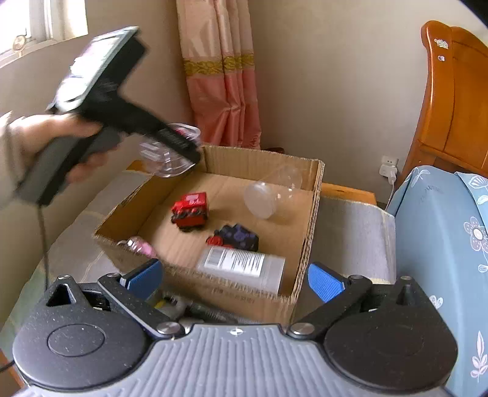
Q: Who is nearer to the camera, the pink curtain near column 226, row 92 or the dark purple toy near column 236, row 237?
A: The dark purple toy.
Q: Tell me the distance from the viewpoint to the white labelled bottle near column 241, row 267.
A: Roughly 20.7 cm.
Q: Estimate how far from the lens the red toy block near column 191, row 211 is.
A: Roughly 31.6 cm.
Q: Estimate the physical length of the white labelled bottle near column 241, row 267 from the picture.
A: Roughly 8.1 cm.
